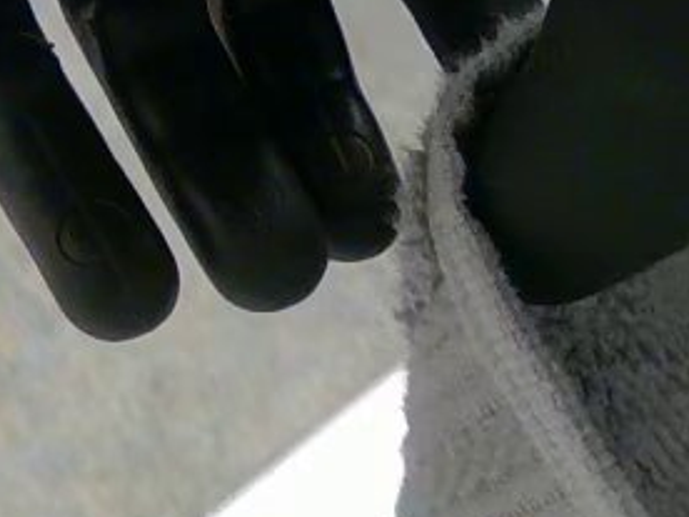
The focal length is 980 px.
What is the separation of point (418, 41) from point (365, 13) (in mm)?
45

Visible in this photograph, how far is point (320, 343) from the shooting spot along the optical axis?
2.405 ft

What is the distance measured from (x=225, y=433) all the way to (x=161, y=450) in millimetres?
48

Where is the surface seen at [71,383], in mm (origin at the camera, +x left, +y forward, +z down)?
(189, 679, 87)

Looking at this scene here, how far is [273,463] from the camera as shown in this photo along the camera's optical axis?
721 mm

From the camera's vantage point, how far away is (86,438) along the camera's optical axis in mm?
683

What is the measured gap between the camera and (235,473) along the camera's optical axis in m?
0.714

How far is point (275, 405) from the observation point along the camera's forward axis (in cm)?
72.4

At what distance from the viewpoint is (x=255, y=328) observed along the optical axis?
0.717 m

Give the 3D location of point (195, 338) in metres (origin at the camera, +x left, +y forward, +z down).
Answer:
(0.106, 0.705, 0.058)

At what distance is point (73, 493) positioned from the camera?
2.233 feet

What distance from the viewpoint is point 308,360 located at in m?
0.731

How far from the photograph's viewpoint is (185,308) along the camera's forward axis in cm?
70.2

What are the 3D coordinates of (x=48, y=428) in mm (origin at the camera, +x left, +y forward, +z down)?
(204, 676, 117)
